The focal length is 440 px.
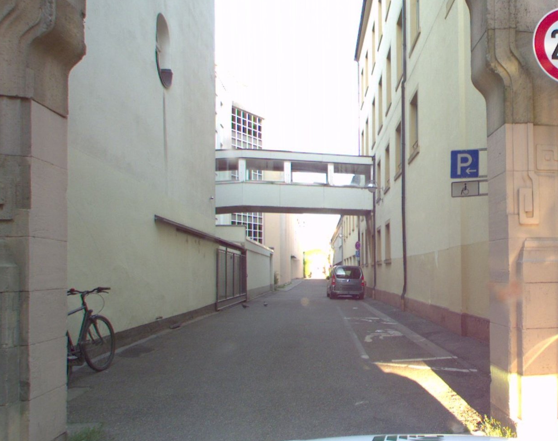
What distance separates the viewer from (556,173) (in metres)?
3.20

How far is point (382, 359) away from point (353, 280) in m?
16.7

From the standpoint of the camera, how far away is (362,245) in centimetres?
2884

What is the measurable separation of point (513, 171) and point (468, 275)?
490 cm

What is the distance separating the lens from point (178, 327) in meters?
10.7

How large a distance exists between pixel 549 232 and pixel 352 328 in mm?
7013

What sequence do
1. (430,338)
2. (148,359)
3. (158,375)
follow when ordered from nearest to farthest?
1. (158,375)
2. (148,359)
3. (430,338)

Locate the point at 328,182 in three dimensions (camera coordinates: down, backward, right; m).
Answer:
(-1.85, -22.22, 2.62)

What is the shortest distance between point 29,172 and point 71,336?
121cm

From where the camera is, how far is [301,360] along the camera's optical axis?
638 cm

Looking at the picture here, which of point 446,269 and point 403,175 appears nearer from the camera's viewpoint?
point 446,269

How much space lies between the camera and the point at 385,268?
1871cm

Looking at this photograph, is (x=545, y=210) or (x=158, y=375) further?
(x=158, y=375)

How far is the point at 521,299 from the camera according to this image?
3022 mm

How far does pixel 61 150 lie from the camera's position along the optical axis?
12.6ft

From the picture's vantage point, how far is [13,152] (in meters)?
3.56

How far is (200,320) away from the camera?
1228 centimetres

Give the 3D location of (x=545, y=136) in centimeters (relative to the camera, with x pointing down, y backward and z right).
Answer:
(-71, -325, 218)

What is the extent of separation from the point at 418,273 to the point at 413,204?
6.81 ft

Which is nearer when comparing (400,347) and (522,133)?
(522,133)

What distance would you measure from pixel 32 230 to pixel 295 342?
519 cm

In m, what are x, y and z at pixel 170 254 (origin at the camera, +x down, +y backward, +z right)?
(0.77, -10.69, -2.19)

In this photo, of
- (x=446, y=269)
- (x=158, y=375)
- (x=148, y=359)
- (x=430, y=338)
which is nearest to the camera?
(x=158, y=375)
